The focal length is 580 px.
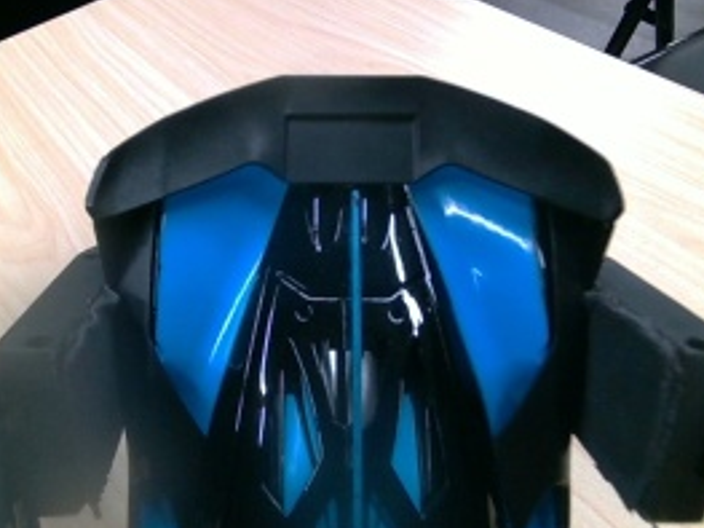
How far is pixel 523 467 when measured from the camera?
80mm

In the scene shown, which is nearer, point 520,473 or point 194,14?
point 520,473

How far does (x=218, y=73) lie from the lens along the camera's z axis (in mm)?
385

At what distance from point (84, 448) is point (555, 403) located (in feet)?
0.198

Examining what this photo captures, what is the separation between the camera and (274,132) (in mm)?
73

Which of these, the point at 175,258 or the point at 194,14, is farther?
the point at 194,14

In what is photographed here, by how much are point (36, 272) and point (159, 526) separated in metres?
0.246

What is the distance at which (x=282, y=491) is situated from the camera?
0.079 m

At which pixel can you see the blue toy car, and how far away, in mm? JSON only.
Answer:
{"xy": [352, 309], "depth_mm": 78}

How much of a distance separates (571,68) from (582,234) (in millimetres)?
339

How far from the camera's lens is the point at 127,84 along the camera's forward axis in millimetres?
381

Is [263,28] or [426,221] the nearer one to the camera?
[426,221]

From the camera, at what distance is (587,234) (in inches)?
3.19

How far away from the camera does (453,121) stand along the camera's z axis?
7.6 cm

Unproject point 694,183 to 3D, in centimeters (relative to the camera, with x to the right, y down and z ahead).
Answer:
(17.2, -4.1, 31.5)

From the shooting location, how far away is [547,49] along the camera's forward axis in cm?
39.4

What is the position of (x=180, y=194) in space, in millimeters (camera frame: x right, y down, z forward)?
(-23, -9, 74)
